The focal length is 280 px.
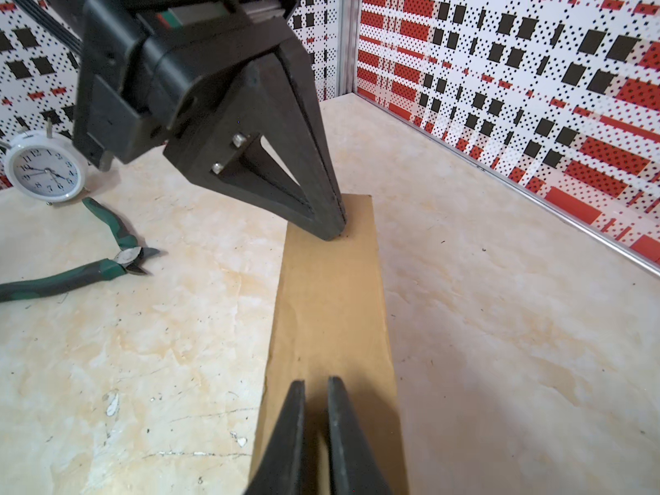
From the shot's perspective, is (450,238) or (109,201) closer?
(450,238)

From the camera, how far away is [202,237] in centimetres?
35.6

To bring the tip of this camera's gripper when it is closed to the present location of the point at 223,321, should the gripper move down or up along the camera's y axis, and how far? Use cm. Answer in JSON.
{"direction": "down", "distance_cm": 2.4}

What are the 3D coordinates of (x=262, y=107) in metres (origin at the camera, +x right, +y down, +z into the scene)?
(-0.025, -0.047, 0.098)

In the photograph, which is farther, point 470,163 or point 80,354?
point 470,163

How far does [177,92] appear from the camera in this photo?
0.074 meters

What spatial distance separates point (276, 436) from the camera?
0.220 feet

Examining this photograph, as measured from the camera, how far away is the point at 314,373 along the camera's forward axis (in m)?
0.106

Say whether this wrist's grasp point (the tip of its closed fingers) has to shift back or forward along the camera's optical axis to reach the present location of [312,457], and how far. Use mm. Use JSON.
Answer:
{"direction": "back", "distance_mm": 29}

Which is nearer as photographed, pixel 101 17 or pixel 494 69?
pixel 101 17

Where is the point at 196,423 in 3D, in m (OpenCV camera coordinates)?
(-0.111, 0.136, 0.227)

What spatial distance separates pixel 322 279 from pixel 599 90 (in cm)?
45.2

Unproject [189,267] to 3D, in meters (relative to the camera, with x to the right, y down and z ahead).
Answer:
(-0.169, 0.023, 0.325)

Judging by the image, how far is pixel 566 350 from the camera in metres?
0.278

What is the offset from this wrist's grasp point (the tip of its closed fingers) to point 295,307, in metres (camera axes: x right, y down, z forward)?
(-0.009, -0.024, 0.028)

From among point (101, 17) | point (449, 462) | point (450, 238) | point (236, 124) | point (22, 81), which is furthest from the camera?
point (22, 81)

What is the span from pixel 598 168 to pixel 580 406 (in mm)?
310

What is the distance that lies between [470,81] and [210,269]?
1.651 feet

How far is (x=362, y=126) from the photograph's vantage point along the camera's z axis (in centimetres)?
55.5

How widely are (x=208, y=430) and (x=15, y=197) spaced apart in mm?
474

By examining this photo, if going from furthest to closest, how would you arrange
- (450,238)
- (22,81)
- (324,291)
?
(22,81)
(450,238)
(324,291)

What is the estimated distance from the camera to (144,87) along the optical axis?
7.6cm

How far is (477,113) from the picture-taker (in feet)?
1.631

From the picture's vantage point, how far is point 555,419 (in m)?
0.241

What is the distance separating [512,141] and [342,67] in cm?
41.2

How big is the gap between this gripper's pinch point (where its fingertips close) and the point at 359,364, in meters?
0.024

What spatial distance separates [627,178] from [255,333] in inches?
19.45
